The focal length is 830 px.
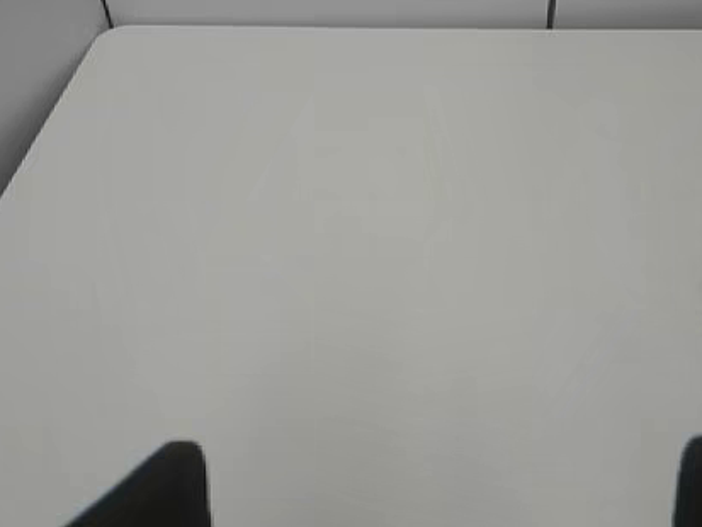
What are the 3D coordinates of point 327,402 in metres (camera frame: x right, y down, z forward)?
(-0.012, 0.073, 0.447)

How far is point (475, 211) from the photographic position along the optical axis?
552mm

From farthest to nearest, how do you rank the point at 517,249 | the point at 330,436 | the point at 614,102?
the point at 614,102 → the point at 517,249 → the point at 330,436

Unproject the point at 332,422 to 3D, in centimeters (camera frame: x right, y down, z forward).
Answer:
(-0.9, 8.2, 43.6)

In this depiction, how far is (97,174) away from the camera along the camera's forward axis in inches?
24.07

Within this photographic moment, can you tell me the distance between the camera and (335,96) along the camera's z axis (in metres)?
0.670

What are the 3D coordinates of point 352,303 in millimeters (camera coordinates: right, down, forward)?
(1, 24, 498)

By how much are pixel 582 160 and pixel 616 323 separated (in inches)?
6.22

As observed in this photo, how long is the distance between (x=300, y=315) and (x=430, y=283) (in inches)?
3.20

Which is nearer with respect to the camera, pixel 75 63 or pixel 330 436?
pixel 330 436

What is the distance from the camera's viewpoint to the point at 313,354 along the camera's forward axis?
471 mm

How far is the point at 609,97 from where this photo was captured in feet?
2.100

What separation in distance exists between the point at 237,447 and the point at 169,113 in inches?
12.87

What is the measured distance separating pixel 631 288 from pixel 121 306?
303 mm

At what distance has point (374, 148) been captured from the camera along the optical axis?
2.013 ft

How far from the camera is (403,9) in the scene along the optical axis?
743 mm

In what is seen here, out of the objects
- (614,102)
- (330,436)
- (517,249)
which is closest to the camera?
(330,436)

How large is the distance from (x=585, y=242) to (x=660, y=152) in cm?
11.7

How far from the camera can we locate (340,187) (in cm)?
58.1

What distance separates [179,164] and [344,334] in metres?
0.211

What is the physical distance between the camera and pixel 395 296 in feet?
1.641

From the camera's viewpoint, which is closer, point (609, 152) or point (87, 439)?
point (87, 439)

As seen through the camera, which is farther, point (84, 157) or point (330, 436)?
point (84, 157)
